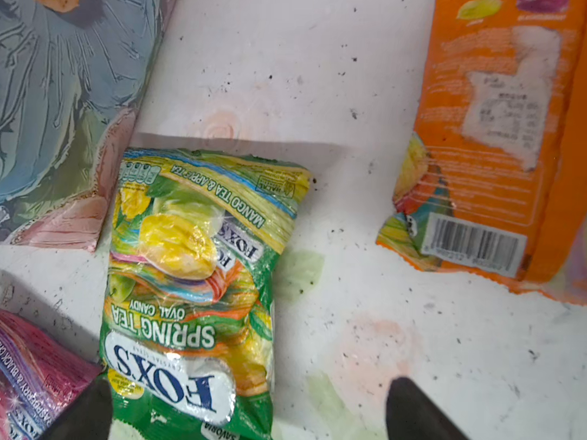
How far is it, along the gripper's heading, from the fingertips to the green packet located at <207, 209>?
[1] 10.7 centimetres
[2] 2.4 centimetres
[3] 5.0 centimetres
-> 1
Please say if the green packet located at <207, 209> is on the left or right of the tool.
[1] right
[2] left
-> 2
